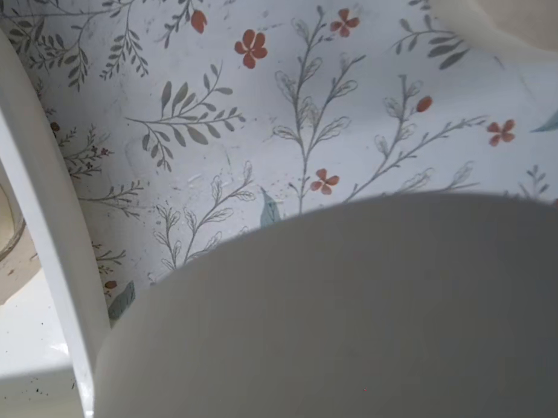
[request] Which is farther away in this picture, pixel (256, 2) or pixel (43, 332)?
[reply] pixel (43, 332)
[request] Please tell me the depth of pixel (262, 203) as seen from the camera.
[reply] approximately 246 mm
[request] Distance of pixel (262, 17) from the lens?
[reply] approximately 222 mm
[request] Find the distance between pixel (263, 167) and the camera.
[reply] approximately 241 mm
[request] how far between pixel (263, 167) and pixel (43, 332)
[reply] approximately 187 mm
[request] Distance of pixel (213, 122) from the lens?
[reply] approximately 233 mm
